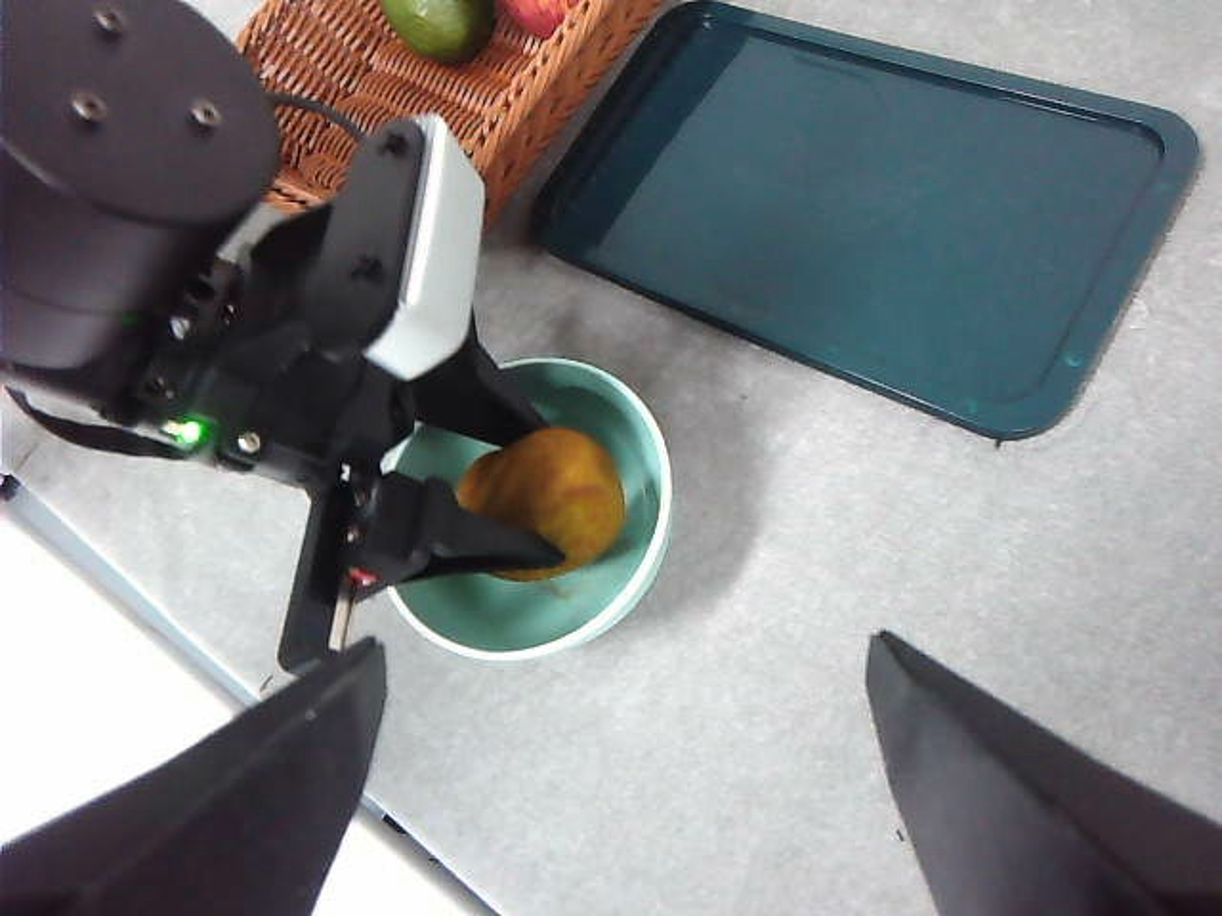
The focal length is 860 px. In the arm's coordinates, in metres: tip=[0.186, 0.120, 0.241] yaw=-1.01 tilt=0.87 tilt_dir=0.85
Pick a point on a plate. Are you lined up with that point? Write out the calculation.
Plate: pixel (871, 201)
Spot straight below the gripper: (815, 793)
Error right in the picture ≈ 0.048 m
Error up in the picture ≈ 0.250 m
Picture right, in the arm's axes = (cos(yaw), sin(yaw)) = (cos(-1.01), sin(-1.01)) = (0.532, -0.847)
Picture up, in the arm's axes = (-sin(yaw), cos(yaw)) = (0.847, 0.532)
Move = error right × picture right + error up × picture up = 0.048 × (0.532, -0.847) + 0.250 × (0.847, 0.532) = (0.237, 0.092) m
New position = tip + move = (0.186, 0.120) + (0.237, 0.092) = (0.423, 0.212) m
Length of the move = √(0.237² + 0.092²) = 0.254 m
Lined up (within 0.02 m)? 0.254 ≥ 0.02, so no
